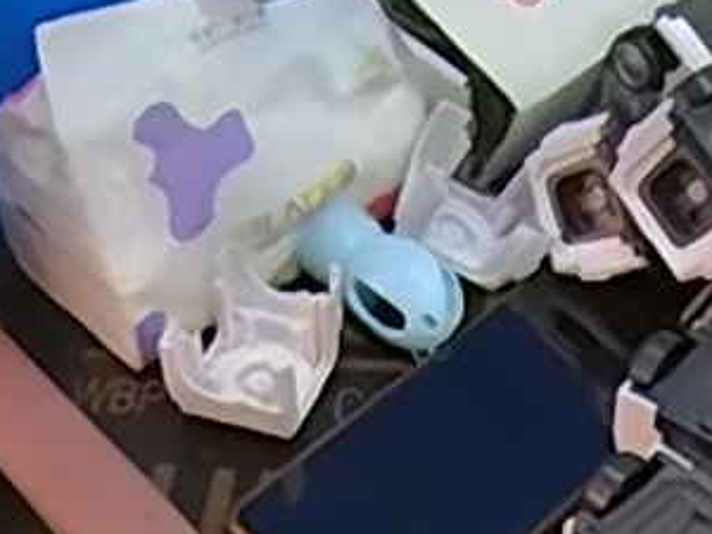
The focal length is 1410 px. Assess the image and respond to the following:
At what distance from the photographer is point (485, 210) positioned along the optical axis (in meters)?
0.545

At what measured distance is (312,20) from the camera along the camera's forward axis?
507 millimetres

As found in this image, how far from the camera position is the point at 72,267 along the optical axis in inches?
18.81

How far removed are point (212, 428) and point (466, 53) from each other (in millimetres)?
169

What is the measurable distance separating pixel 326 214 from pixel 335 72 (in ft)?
0.170

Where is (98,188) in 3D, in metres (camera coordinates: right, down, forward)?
(-0.085, -0.026, 0.461)

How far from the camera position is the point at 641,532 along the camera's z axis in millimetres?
386

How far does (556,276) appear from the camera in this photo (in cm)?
51.4

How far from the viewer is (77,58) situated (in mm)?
462

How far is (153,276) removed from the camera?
46.7 centimetres

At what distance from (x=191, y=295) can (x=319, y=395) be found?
56 millimetres

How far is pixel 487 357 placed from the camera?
0.610 m

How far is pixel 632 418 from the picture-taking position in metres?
0.420

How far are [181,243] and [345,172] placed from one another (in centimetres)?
7.4

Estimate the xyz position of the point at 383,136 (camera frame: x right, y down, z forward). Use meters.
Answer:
(0.010, -0.049, 0.536)

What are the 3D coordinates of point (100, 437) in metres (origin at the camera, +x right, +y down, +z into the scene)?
(-0.088, 0.059, 0.479)
